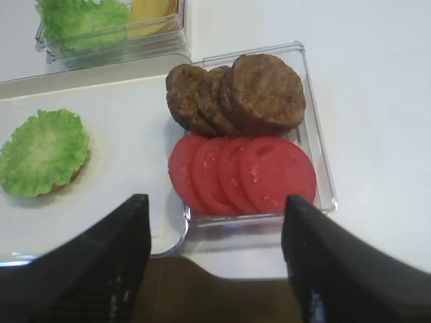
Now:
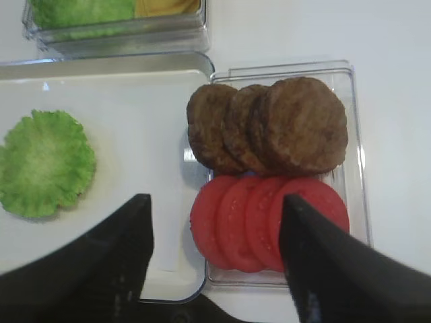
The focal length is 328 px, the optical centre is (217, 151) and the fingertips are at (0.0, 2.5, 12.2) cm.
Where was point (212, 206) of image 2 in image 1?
[187, 156]
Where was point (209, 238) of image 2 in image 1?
[185, 182]
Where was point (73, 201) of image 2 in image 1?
[68, 181]
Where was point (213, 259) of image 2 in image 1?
[189, 201]
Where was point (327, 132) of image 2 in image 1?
[286, 96]
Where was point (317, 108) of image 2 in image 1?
[276, 77]
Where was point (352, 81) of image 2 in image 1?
[304, 57]
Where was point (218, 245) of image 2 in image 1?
[194, 188]
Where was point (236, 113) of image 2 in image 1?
[207, 83]
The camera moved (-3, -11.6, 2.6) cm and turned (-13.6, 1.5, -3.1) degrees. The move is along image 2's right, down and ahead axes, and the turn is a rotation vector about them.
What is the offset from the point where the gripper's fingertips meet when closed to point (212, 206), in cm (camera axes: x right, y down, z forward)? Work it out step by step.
Match in image 1: (187, 156)
Lens distortion: small
With the camera's turn undone = (187, 156) rotated by (13.6, -1.5, 3.1) degrees = (179, 75)
Shift in y = 75 - 206 = -131 px
Pixels from centre = 75 - 151 = -76 px
Depth = (focal length · move down - pixels from centre · move ahead) / shift = (328 · (-11.6) - (-76) · 2.6) / (-131) = (-3804.8 - (-197.6)) / (-131) = -3607.2 / (-131) = 27.5 cm
Right of the camera = (x - centre x) · depth / focal length = (212 - 217) · 27.5 / 328 = -0.4 cm
Down from the camera = (y - centre y) · depth / focal length = (206 - 151) · 27.5 / 328 = 4.6 cm
From the fingertips = (right, down, depth) - fingertips = (-0.4, 4.6, 27.5) - (0.0, 2.5, 12.2) = (-0.4, 2.1, 15.3) cm
If I closed now, would that point be between the fingertips? no
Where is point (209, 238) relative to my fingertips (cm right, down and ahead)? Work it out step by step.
Match in image 1: (185, 182)
Lens distortion: small
With the camera's turn undone = (185, 182) rotated by (13.6, -1.5, 3.1) degrees = (177, 102)
Shift in y = 102 - 238 = -136 px
Pixels from centre = 102 - 151 = -49 px
Depth = (focal length · move down - pixels from centre · move ahead) / shift = (328 · (-11.6) - (-49) · 2.6) / (-136) = (-3804.8 - (-127.4)) / (-136) = -3677.4 / (-136) = 27.0 cm
Right of the camera = (x - centre x) · depth / focal length = (209 - 217) · 27.0 / 328 = -0.7 cm
Down from the camera = (y - centre y) · depth / focal length = (238 - 151) · 27.0 / 328 = 7.2 cm
From the fingertips = (right, down, depth) - fingertips = (-0.7, 7.2, 27.0) - (0.0, 2.5, 12.2) = (-0.7, 4.7, 14.8) cm
If I closed now, would that point be between the fingertips? no
